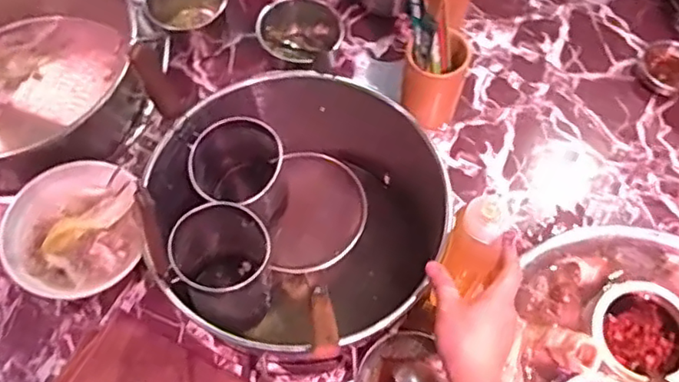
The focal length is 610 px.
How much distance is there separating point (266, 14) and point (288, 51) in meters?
0.08

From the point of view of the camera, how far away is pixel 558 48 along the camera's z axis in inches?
37.61

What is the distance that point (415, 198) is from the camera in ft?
2.78

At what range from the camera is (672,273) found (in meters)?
0.78

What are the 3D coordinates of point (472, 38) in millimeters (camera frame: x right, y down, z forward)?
(208, -237, 955)

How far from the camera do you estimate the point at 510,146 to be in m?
0.86

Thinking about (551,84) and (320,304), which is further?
(551,84)

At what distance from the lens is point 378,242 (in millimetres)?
858

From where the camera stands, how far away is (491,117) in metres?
0.89

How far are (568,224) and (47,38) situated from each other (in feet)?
2.73

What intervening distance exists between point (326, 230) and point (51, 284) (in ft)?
1.20

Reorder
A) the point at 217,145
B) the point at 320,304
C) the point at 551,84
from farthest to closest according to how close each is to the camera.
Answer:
the point at 551,84, the point at 217,145, the point at 320,304

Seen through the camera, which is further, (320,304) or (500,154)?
(500,154)

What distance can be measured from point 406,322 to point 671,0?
0.71 m

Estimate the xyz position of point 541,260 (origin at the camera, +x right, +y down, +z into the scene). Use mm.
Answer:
(259, 90, 781)

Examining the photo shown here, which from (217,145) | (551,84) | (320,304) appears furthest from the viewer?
(551,84)

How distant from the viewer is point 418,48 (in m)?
0.80

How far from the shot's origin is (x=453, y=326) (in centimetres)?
56.3

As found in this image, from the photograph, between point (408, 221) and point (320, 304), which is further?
point (408, 221)

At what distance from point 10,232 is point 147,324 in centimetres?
19.7

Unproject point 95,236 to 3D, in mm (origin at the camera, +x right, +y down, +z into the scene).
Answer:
(-290, 54, 723)

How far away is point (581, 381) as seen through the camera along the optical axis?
0.70m

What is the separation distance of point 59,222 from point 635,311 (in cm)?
72.2
